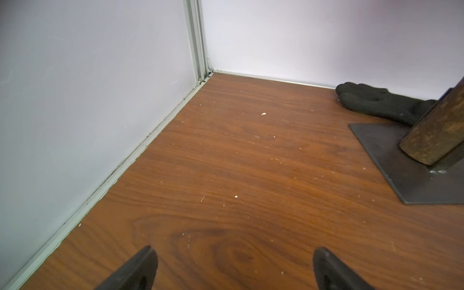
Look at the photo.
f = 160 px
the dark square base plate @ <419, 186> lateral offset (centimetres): right by 24.0
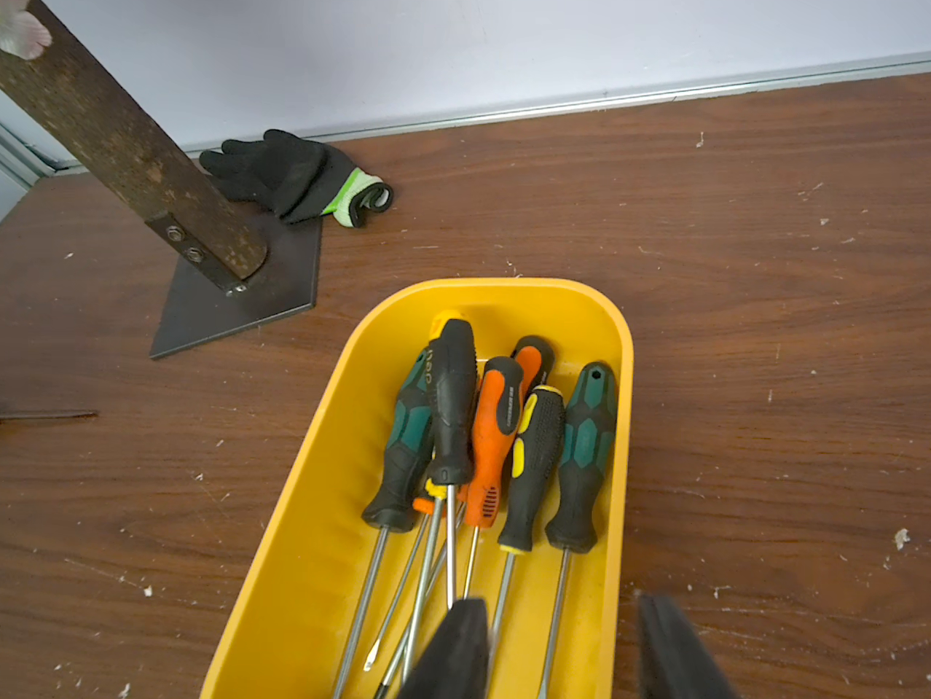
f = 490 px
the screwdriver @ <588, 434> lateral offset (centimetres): right by 2.5
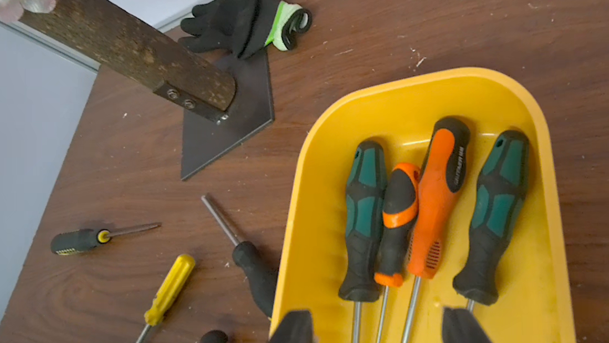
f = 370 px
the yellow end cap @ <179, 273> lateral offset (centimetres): left by 18.5
